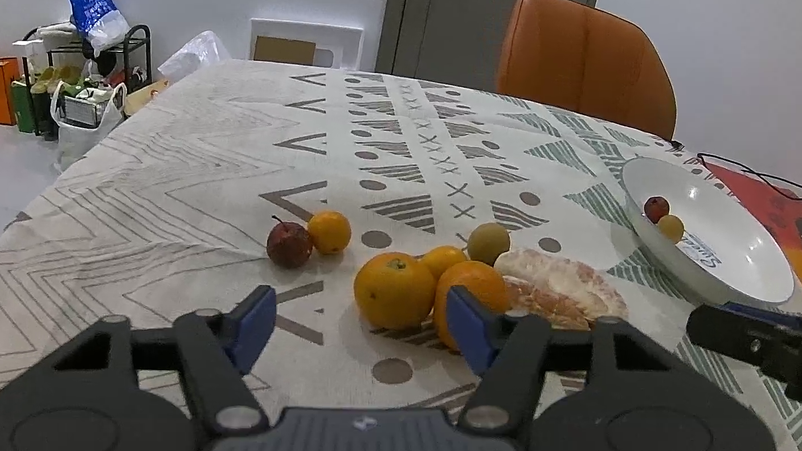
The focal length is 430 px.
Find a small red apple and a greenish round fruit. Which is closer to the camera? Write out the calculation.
Small red apple: pixel (289, 244), depth ~ 22.0 cm
Greenish round fruit: pixel (489, 241), depth ~ 24.6 cm
Comparison: 22.0 < 24.6
Closer: small red apple
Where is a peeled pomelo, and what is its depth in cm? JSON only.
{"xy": [561, 288], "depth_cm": 21.6}
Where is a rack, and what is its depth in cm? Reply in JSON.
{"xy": [147, 56], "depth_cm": 160.7}
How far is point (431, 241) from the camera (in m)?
0.266
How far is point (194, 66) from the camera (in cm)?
145.7
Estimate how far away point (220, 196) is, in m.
0.261
